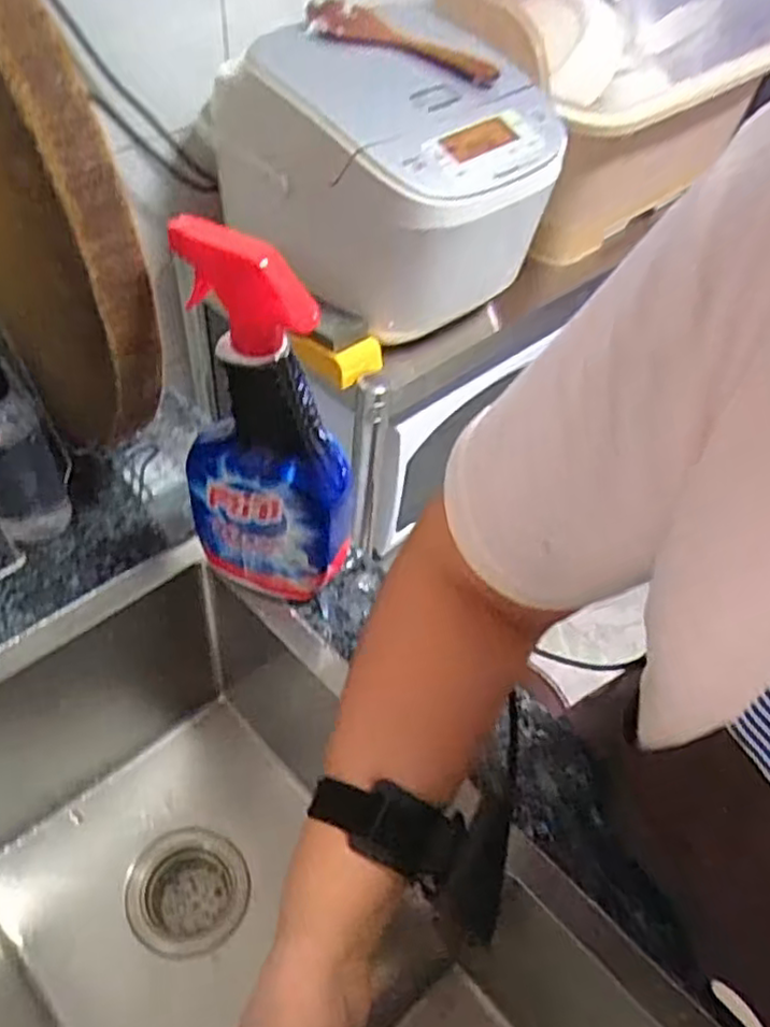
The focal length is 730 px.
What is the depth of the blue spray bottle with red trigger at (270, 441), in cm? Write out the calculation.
Edge pixels: (253, 236), (280, 600)
Actual size ~ 25.5 cm
Size in pixels = sqrt((280 - 253)**2 + (600 - 236)**2) = 365 px
Depth = focal length * actual size / size in pixels = 730 * 25.5 / 365 = 51.0 cm
